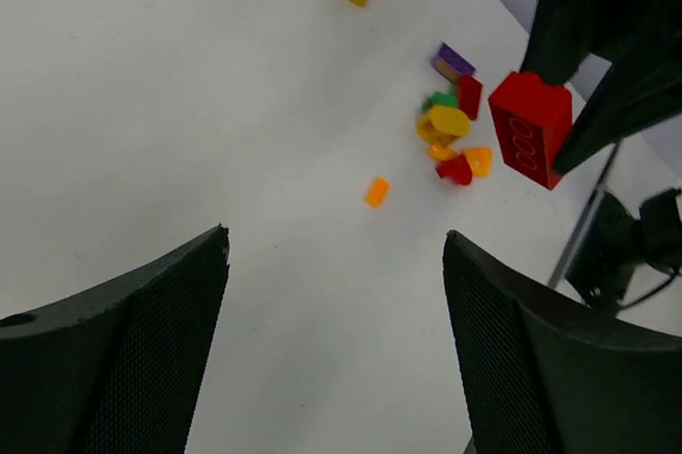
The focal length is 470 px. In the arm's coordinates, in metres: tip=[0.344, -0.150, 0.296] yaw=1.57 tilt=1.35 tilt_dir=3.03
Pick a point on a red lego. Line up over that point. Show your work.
Red lego: at (531, 112)
Going straight down, the gripper lands at: (189, 337)
Gap right in the picture ≈ 0.087 m
Gap up in the picture ≈ 0.067 m
Picture right, in the arm's axes = (cos(yaw), sin(yaw)) = (cos(1.57), sin(1.57)) = (0.001, 1.000)
Picture up, in the arm's axes = (-sin(yaw), cos(yaw)) = (-1.000, 0.001)
Move = gap right × picture right + gap up × picture up = 0.087 × (0.001, 1.000) + 0.067 × (-1.000, 0.001) = (-0.067, 0.087) m
Target = tip + move = (0.344, -0.150) + (-0.067, 0.087) = (0.277, -0.063) m
Length of the move = √((-0.067)² + 0.087²) = 0.110 m
Lined up already (within 0.02 m)? 0.110 ≥ 0.02, so no
